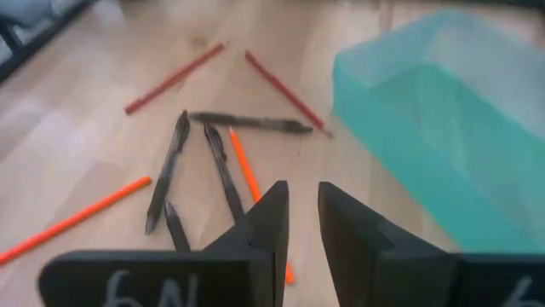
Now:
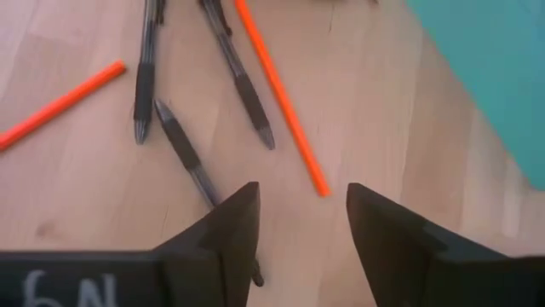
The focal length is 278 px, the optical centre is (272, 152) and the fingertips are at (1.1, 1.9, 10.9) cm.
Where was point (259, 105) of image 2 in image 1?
[240, 206]
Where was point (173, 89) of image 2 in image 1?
[180, 195]
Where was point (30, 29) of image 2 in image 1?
[97, 156]
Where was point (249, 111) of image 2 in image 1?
[232, 210]
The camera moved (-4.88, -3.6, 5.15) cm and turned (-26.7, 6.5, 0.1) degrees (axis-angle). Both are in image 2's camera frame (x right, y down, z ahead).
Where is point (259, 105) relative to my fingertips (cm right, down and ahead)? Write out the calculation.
Match in image 1: (240, 206)
Lens distortion: small
With the camera's turn undone = (240, 206) rotated by (26.7, -6.5, -0.1) degrees = (206, 74)
Disparity in x = 206 − 259 = -53 px
Pixels from centre = 206 − 272 = -66 px
Depth = (focal length × move right − pixels from centre × move ahead) ÷ disparity = (278 × (-4.88) − (-66) × 5.15) ÷ (-53) = (-1356.64 − (-339.9)) ÷ (-53) = -1016.74 ÷ (-53) = 19.2 cm
Right of the camera = (x − centre x) × depth ÷ focal length = (259 − 272) × 19.2 ÷ 278 = -0.9 cm
Down from the camera = (y − centre y) × depth ÷ focal length = (105 − 152) × 19.2 ÷ 278 = -3.2 cm
From the fingertips = (right, down, depth) − fingertips = (-0.9, -3.2, 19.2) − (1.1, 1.9, 10.9) = (-2.0, -5.1, 8.3) cm
Would closing now pinch that exact spot? no
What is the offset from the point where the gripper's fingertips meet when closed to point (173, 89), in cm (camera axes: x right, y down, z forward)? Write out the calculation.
Match in image 1: (180, 195)
Lens distortion: small
With the camera's turn undone = (180, 195) rotated by (26.7, -6.5, -0.1) degrees = (138, 61)
Disparity in x = 138 − 173 = -35 px
Pixels from centre = 138 − 272 = -134 px
Depth = (focal length × move right − pixels from centre × move ahead) ÷ disparity = (278 × (-4.88) − (-134) × 5.15) ÷ (-35) = (-1356.64 − (-690.1)) ÷ (-35) = -666.54 ÷ (-35) = 19.0 cm
Right of the camera = (x − centre x) × depth ÷ focal length = (173 − 272) × 19.0 ÷ 278 = -6.8 cm
Down from the camera = (y − centre y) × depth ÷ focal length = (89 − 152) × 19.0 ÷ 278 = -4.3 cm
From the fingertips = (right, down, depth) − fingertips = (-6.8, -4.3, 19.0) − (1.1, 1.9, 10.9) = (-7.9, -6.2, 8.1) cm
Would closing now pinch that exact spot? no
